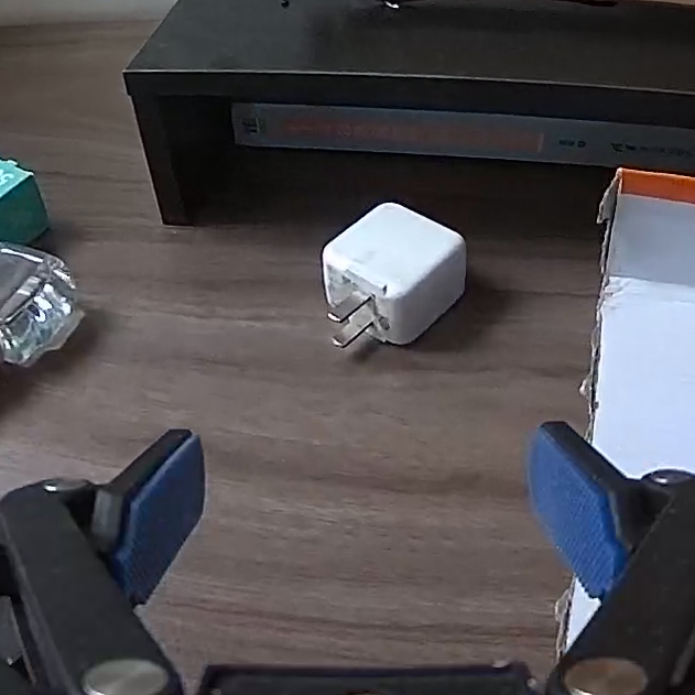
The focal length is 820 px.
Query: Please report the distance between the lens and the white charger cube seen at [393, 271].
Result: ~28.3 cm
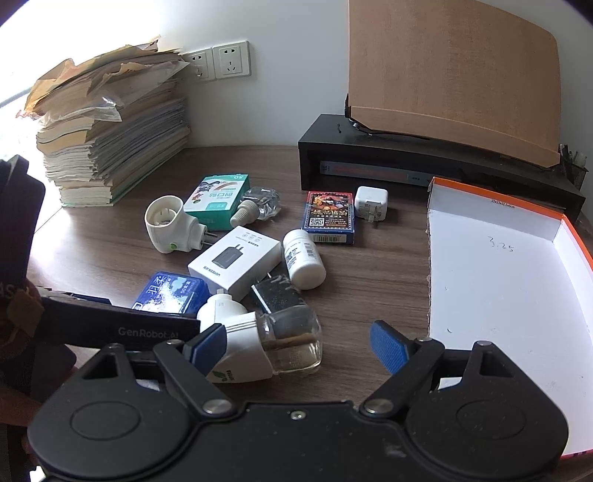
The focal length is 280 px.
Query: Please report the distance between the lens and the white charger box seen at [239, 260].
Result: ~25.2 cm
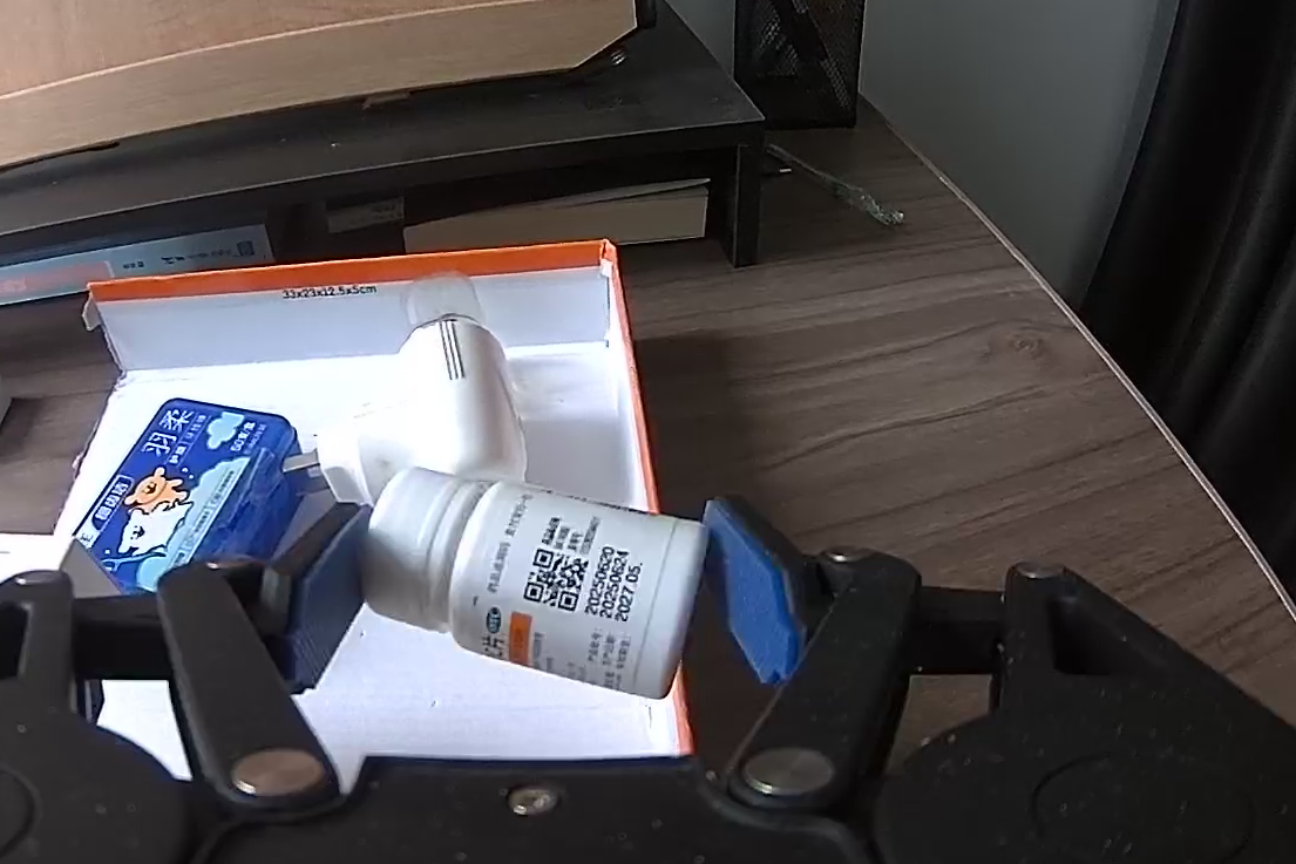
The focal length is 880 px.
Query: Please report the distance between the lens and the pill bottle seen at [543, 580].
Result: ~12.1 cm
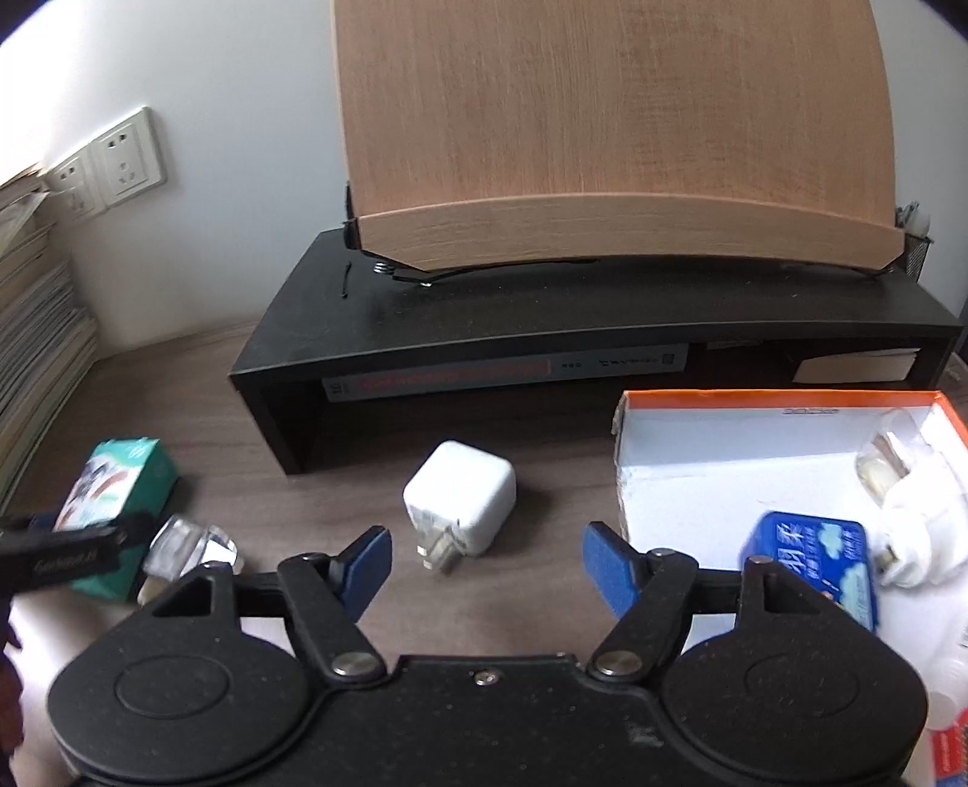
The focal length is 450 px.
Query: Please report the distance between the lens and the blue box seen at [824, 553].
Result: ~14.1 cm
